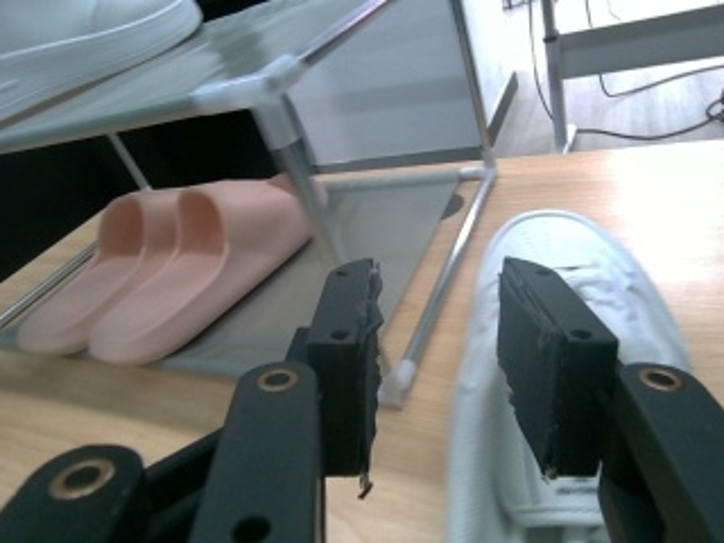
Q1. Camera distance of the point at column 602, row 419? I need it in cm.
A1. around 7.3 cm

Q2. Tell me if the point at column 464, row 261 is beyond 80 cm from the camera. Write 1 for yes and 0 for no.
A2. 0

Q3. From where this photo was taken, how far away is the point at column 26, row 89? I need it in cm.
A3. around 35.9 cm

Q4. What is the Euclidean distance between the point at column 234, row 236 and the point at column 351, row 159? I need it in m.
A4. around 1.675 m

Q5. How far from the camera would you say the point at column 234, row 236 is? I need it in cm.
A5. around 40.7 cm

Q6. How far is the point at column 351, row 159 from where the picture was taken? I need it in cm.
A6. around 202.5 cm

